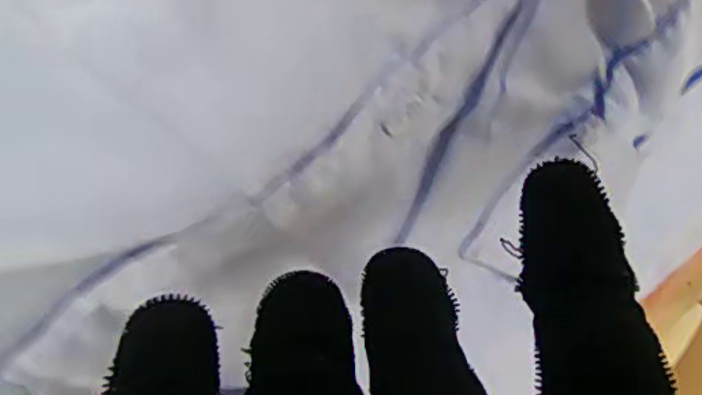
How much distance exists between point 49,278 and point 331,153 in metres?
0.068

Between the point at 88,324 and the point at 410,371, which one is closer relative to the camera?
the point at 410,371

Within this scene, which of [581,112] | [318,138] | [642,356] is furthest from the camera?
[581,112]

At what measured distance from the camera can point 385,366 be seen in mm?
117

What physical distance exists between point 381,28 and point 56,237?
8.2 centimetres

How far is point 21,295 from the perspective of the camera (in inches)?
6.37

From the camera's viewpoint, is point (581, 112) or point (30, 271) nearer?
point (30, 271)

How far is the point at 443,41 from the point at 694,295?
1.108ft

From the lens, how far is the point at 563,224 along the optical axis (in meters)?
0.117

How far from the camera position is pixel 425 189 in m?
0.218

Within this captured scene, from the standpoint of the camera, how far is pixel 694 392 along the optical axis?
16.52 inches

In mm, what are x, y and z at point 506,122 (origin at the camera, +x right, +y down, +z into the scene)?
(47, -22, 220)

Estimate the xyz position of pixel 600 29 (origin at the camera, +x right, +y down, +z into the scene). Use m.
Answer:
(0.075, -0.050, 0.217)

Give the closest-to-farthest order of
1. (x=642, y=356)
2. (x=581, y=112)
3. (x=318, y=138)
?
(x=642, y=356) < (x=318, y=138) < (x=581, y=112)

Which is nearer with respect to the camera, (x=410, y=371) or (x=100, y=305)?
(x=410, y=371)

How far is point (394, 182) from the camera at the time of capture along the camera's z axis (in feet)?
0.682

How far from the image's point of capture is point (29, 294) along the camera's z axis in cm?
16.3

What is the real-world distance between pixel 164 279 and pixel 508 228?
0.418ft

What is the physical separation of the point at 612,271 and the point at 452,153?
0.107m

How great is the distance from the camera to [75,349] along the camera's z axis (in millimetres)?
177

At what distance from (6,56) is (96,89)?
0.016 metres

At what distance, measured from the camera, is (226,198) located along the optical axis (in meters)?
0.177

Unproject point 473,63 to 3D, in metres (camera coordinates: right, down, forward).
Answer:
(0.033, -0.035, 0.196)
